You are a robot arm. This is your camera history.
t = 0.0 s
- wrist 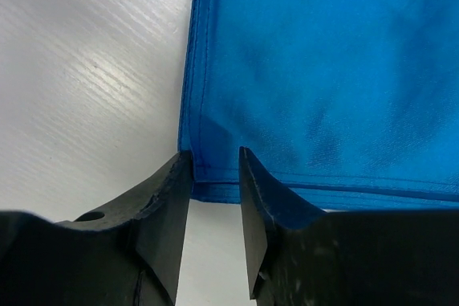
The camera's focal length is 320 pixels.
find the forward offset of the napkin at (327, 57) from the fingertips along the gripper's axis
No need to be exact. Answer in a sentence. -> The approach-axis offset between the TCP and the napkin at (327, 57) is 41 mm.
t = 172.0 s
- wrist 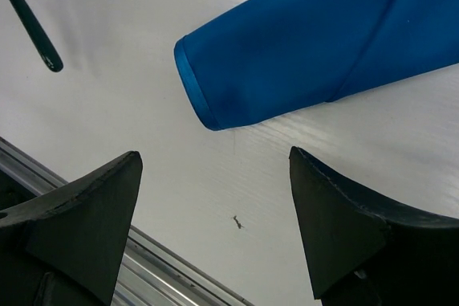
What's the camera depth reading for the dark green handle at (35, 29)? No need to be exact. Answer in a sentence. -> Along the camera's viewing axis, the dark green handle at (35, 29) is 283 mm out.
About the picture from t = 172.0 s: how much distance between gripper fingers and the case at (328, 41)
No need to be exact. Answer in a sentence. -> The straight-line distance between the gripper tips and the case at (328, 41) is 105 mm.
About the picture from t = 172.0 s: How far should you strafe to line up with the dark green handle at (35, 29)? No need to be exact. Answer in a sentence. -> Seen from the wrist camera, the dark green handle at (35, 29) is offset from the fingertips by 165 mm to the left.
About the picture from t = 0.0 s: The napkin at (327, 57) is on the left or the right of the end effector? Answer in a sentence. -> The side of the gripper that the napkin at (327, 57) is on is the right.
